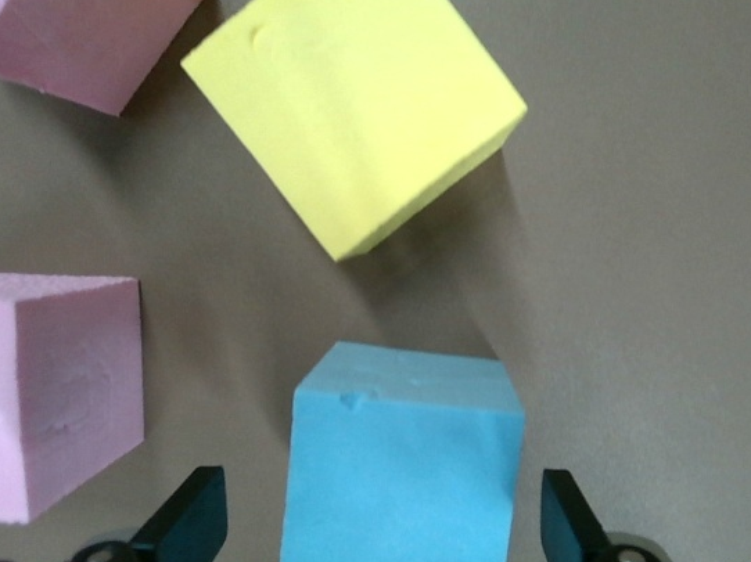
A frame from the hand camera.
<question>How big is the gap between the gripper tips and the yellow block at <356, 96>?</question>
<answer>The gap is 0.116 metres.</answer>
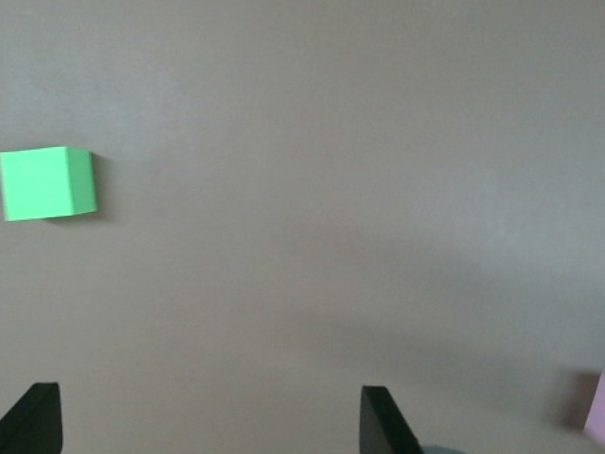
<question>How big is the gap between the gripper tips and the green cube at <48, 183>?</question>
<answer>The gap is 0.336 metres.</answer>
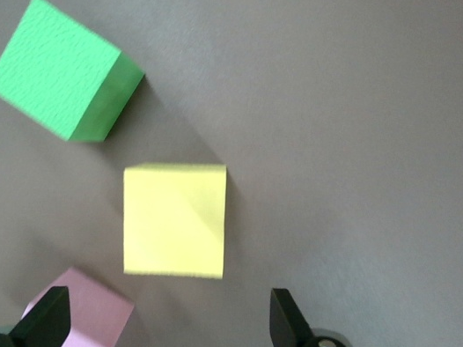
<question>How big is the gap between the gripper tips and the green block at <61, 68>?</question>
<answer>The gap is 0.144 metres.</answer>
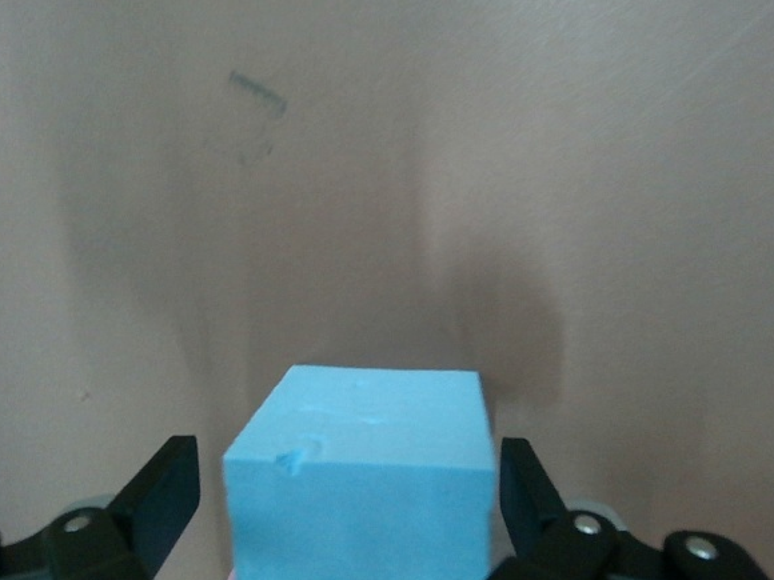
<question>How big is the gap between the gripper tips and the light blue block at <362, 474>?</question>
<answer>The gap is 0.060 metres.</answer>
